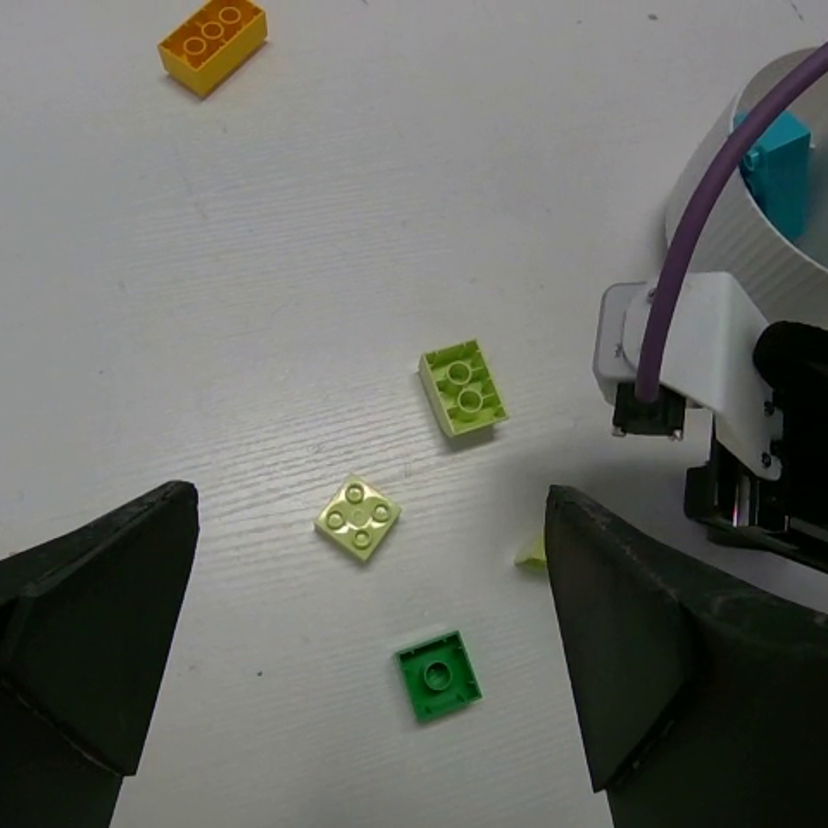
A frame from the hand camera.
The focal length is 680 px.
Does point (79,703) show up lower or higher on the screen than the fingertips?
lower
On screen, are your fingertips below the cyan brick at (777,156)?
yes
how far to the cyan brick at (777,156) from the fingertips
26.9 centimeters
